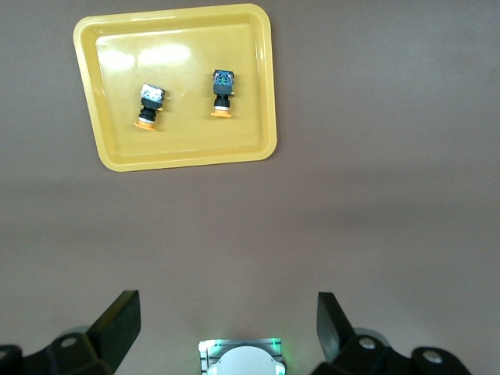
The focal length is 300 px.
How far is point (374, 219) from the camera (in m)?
0.638
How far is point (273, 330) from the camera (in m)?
0.713
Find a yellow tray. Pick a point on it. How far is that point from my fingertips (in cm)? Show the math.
Where the fingertips would meet: at (232, 298), depth: about 16.4 cm
Yellow tray: at (170, 50), depth: about 54.1 cm
Forward = object depth - fingertip depth = 54.1 - 16.4 = 37.7 cm
Right of the fingertips: about -13.6 cm
Down from the fingertips: about -30.9 cm
Straight-line distance = sqrt(forward^2 + right^2 + down^2) = sqrt(37.7^2 + (-13.6)^2 + (-30.9)^2) = 50.6 cm
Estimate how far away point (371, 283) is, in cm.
68.1
